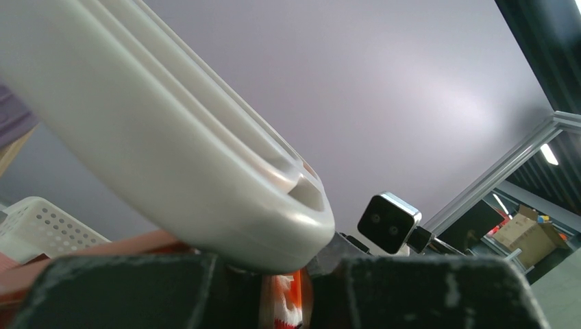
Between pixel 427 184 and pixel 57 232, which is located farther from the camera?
pixel 427 184

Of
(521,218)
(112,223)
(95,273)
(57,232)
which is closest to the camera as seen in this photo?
(95,273)

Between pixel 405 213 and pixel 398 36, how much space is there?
0.472 meters

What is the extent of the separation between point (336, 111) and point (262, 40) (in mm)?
207

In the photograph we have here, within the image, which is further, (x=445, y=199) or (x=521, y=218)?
(x=521, y=218)

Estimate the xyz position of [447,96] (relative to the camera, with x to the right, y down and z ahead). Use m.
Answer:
(0.346, -0.154, 0.652)

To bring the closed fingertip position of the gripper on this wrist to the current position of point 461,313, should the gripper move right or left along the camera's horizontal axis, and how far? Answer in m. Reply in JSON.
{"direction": "right", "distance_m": 0.019}

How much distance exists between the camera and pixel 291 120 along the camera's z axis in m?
0.616

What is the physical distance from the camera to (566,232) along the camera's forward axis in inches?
102.00

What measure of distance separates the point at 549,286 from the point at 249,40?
10.098 feet

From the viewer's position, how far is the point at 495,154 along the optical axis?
729 mm

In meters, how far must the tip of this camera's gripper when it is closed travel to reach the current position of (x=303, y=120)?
0.484

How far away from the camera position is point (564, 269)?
242.9cm

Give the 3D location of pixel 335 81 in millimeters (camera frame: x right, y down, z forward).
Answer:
(89, -173, 602)

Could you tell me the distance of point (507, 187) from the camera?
124.13 inches

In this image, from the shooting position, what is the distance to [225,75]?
56.3cm

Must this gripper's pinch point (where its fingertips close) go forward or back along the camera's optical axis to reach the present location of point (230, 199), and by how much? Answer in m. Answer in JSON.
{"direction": "back", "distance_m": 0.093}

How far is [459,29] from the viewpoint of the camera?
604 millimetres

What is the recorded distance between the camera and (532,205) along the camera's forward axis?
2816 millimetres

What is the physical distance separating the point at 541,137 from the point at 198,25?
797mm

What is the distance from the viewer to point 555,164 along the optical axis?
250.2 cm

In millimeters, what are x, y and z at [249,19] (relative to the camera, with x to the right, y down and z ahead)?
(-77, -267, 536)

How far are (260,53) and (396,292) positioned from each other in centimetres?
57.9

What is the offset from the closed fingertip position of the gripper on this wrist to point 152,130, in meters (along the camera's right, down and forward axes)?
(-0.023, -0.024, -0.097)

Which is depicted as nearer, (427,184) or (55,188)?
(55,188)

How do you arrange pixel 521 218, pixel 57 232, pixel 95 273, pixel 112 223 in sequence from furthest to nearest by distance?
1. pixel 521 218
2. pixel 112 223
3. pixel 57 232
4. pixel 95 273

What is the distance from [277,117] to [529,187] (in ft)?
11.384
